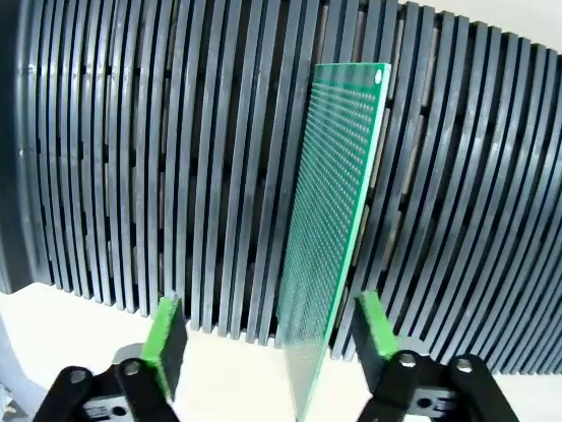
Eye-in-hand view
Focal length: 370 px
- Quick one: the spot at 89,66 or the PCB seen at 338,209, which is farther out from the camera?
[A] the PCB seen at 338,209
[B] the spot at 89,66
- B
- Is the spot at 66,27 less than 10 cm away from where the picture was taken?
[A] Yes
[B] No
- B
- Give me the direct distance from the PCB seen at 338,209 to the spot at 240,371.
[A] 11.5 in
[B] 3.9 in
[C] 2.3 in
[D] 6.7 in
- D
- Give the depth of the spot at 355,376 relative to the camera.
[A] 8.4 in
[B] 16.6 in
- A
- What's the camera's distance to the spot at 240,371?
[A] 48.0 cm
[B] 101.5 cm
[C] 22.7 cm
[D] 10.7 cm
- C
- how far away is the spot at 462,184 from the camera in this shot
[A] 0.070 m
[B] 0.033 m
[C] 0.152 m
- C
